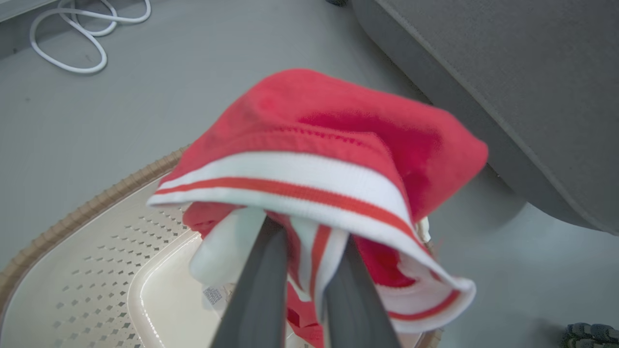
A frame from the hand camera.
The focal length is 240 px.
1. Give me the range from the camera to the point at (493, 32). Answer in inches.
9.9in
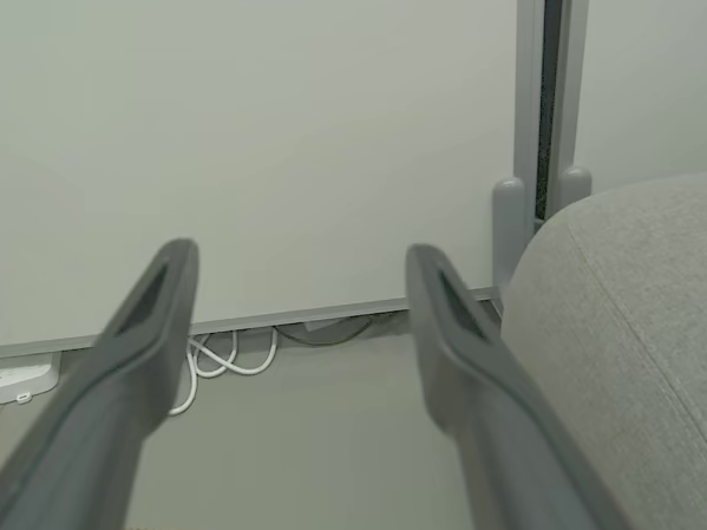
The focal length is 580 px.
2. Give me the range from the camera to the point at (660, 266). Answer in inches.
14.1in
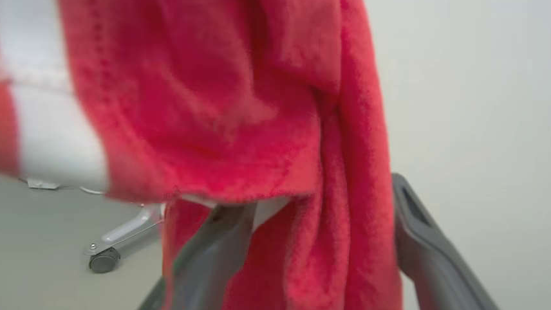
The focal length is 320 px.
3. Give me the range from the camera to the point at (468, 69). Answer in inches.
17.9in
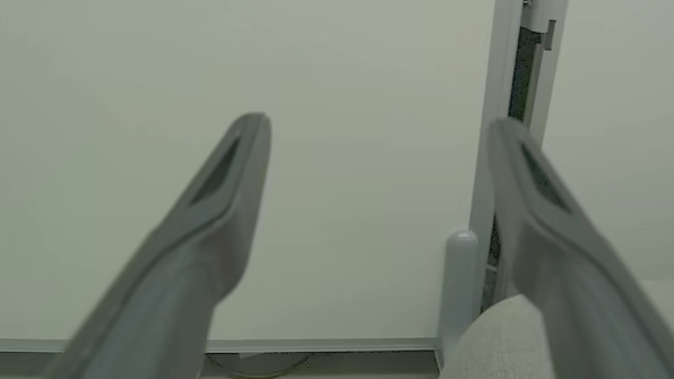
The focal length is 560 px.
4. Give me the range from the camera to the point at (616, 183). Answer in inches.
25.7in
